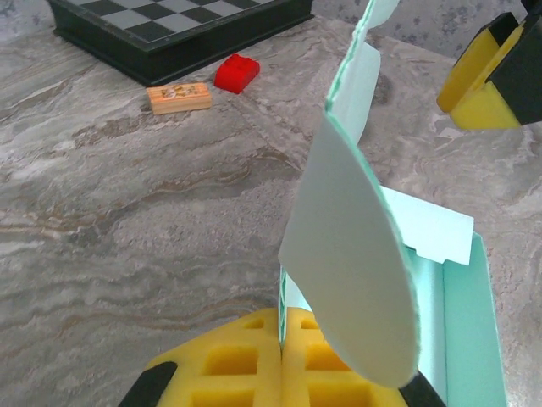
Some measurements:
Q: alignment move for the small wooden block seen at (181, 97)?
a) left by 99 mm; down by 25 mm b) right by 99 mm; down by 25 mm c) left by 99 mm; up by 25 mm d) right by 99 mm; up by 25 mm
A: c
Q: Relative to my fingertips, how far to the side is the paper box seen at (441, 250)?
a) right by 110 mm b) left by 110 mm
A: a
Q: The red block seen at (238, 71) sideways from the fingers: how far?
a) right by 47 mm b) left by 47 mm
A: b
Q: Along the direction of approach, how far does the paper box lie ahead of the tips?
a) 121 mm b) 221 mm c) 742 mm d) 405 mm
A: a
